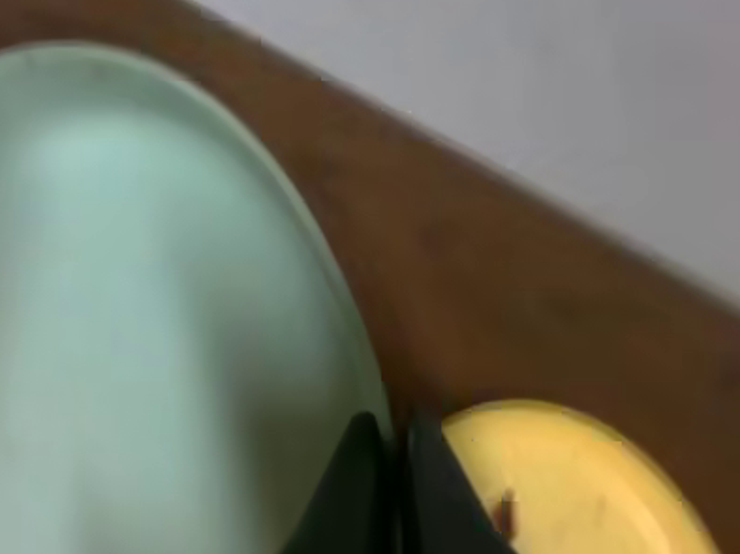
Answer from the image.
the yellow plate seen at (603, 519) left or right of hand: right
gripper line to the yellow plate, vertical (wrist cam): 0.172 metres down
